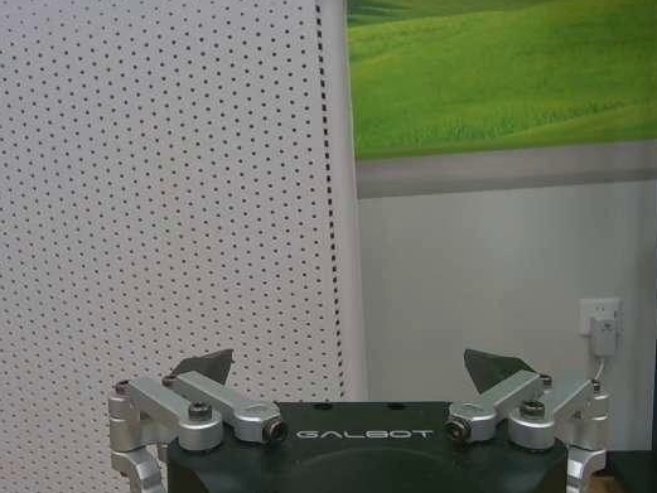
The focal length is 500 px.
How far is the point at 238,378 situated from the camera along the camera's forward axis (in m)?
0.647

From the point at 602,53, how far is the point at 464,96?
28.7 cm

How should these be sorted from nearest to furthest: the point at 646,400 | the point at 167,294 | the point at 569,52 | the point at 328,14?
the point at 328,14 < the point at 167,294 < the point at 569,52 < the point at 646,400

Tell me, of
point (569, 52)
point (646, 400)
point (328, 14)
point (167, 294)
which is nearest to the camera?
point (328, 14)

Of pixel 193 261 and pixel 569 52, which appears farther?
pixel 569 52

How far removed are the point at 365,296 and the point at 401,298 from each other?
0.085 meters

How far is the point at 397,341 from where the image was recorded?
1173mm

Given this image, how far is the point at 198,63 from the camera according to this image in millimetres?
582

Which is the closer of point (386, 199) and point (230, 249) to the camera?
point (230, 249)

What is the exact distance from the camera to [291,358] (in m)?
0.638

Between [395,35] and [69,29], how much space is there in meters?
0.673

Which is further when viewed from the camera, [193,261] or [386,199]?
[386,199]

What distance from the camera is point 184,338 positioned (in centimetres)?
64.5

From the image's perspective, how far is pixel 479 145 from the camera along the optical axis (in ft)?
3.525

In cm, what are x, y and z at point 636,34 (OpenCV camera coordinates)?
(62.6, -43.2, 100.7)

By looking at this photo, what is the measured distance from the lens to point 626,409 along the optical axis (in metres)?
1.148

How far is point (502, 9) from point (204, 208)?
0.791 m

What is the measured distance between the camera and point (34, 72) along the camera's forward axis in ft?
1.964

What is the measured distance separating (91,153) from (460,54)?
77.5cm

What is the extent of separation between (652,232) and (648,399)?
388mm

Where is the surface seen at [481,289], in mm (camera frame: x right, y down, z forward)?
(347, 98, 1132)

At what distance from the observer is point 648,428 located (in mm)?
1151

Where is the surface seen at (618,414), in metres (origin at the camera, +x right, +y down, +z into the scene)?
(0.672, 0.389, 1.148)
